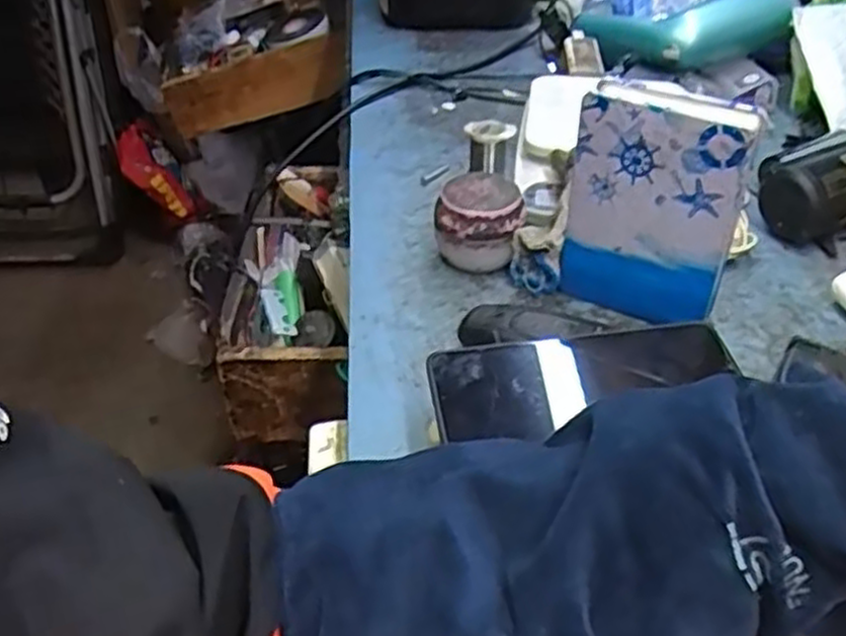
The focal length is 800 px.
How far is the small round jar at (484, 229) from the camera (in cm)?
56.2
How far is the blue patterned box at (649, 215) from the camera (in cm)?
48.9
